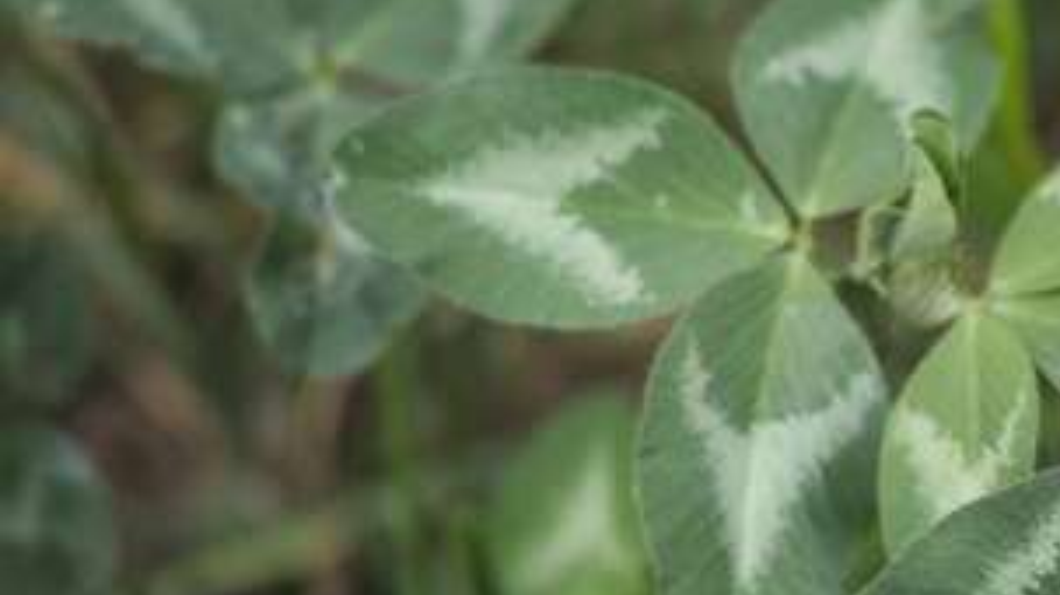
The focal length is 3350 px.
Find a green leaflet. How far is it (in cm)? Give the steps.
Location: (557, 197)
Opposite edges: (341, 173), (785, 222)
Apparent size = sqrt((785 - 341)**2 + (222 - 173)**2) = 447 px
Real size ~ 2.8 cm
Distance from the camera = focal length * real size / apparent size = 3350 * 2.8 / 447 = 21.0 cm
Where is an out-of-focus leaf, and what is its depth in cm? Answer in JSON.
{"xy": [571, 537], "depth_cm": 26.0}
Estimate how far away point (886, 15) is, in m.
0.227
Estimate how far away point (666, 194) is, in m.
0.211
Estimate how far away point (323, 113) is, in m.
0.243
